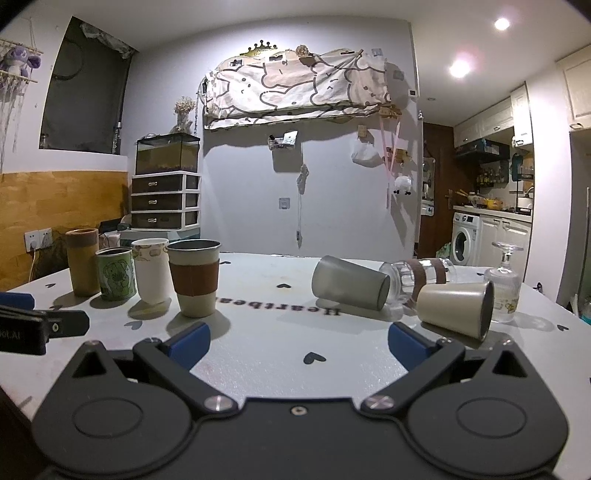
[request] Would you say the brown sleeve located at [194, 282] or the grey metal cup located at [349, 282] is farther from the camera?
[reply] the grey metal cup
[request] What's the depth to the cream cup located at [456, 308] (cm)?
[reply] 29.5 cm
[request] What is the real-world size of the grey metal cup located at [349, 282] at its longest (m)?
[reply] 0.117 m
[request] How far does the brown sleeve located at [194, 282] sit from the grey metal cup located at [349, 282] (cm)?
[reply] 21.9 cm
